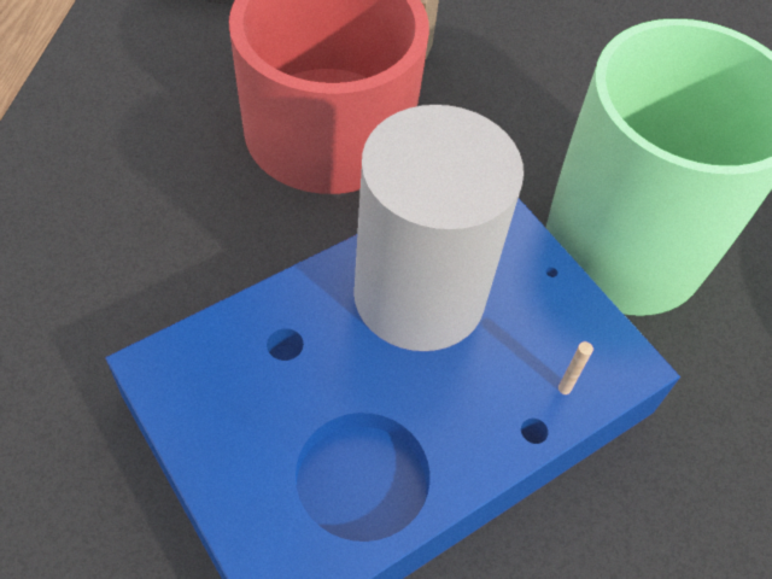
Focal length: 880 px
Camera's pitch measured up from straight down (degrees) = 33
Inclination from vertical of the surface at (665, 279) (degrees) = 2
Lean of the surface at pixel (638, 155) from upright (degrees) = 0
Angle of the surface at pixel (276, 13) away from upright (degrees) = 1
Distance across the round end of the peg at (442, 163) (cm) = 4.4
